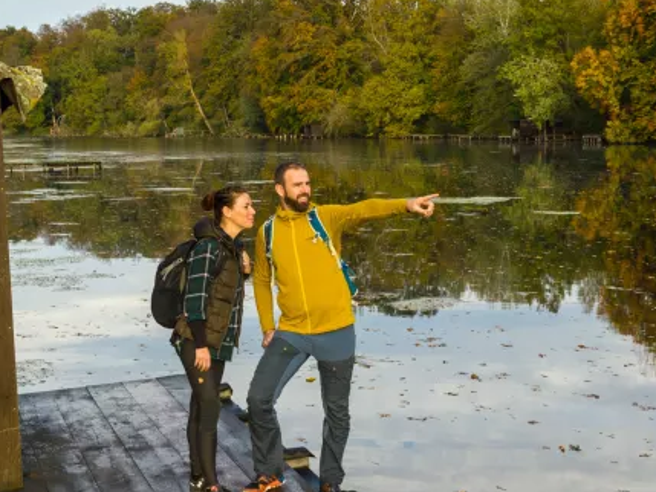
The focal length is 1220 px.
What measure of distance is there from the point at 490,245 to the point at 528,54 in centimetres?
5862

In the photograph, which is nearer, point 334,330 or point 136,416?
point 334,330

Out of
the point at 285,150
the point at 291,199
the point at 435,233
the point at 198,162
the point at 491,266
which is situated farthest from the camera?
the point at 285,150

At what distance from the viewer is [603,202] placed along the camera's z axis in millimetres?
29846

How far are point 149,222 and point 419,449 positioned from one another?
18.3m

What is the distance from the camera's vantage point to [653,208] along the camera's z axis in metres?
27.7

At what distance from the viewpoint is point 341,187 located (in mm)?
37161

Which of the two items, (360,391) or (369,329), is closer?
(360,391)

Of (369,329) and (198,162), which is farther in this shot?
(198,162)

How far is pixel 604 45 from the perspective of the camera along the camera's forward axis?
7698cm

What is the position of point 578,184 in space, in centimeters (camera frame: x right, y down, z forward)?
(737, -183, 3680)

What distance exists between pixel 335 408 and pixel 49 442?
2.20 m

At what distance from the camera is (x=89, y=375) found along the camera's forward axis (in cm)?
1122

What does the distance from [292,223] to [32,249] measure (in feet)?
52.1

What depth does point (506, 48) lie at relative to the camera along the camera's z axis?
264ft

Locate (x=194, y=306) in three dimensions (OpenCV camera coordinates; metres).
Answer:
(-0.68, 0.31, 6.21)

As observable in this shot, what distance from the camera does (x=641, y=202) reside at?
29501 millimetres

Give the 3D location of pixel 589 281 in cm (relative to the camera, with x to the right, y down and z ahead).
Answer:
(353, 49, 1690)

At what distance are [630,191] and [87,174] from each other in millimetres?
22623

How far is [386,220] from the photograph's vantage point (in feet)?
88.8

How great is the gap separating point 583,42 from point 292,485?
7377cm

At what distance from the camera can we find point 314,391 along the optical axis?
10559mm

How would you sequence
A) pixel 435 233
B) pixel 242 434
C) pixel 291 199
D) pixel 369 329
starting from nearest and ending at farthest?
pixel 291 199 < pixel 242 434 < pixel 369 329 < pixel 435 233
